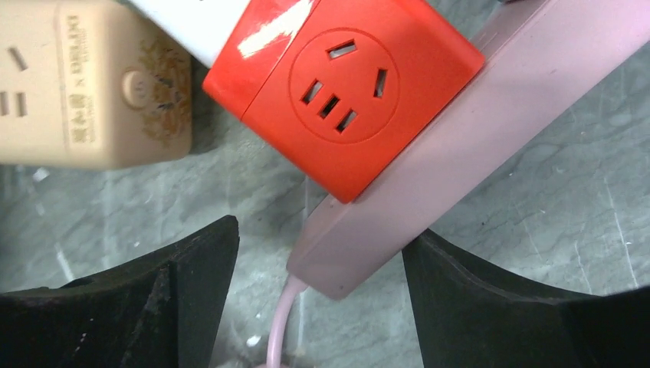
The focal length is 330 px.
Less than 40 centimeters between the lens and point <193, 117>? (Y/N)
Y
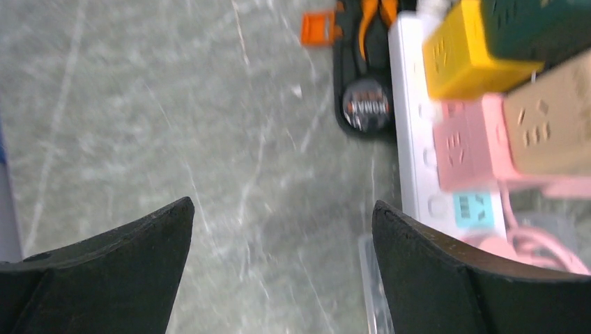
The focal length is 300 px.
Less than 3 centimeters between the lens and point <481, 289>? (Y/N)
N
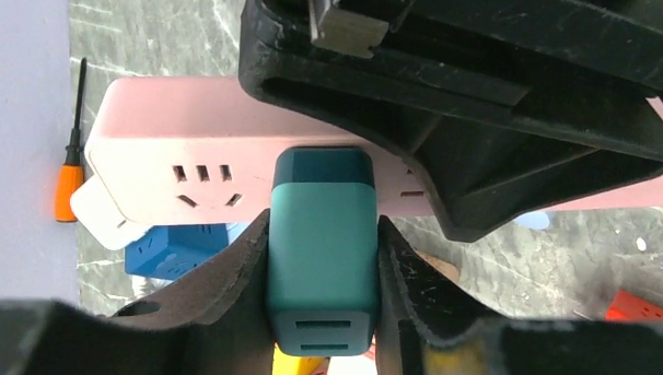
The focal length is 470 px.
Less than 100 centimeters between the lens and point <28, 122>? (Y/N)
Y
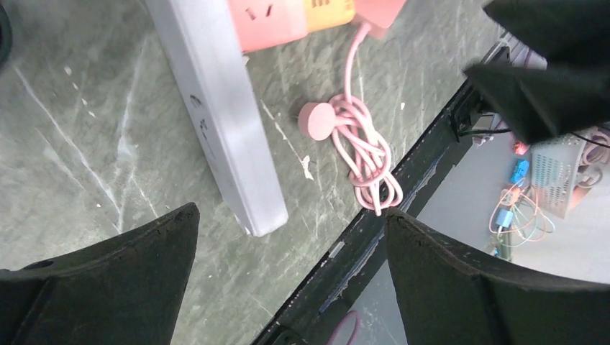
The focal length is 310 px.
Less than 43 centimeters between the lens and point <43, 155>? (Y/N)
Y
